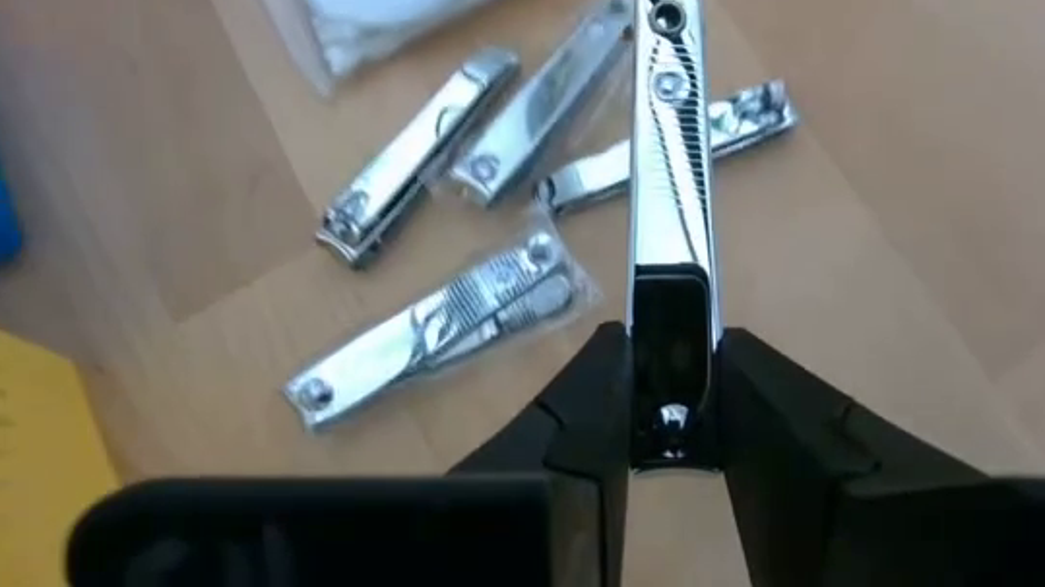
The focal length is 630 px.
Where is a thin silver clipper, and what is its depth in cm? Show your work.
Location: (373, 206)
Edges: (335, 252), (496, 48)
Apparent size = √((496 − 335)² + (252 − 48)²) = 260 px
Real size ≈ 7.5 cm
Distance = focal length × real size / apparent size = 630 × 7.5 / 260 = 18.2 cm
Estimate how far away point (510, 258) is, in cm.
17.3
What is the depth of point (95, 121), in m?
0.188
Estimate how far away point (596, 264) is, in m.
0.177
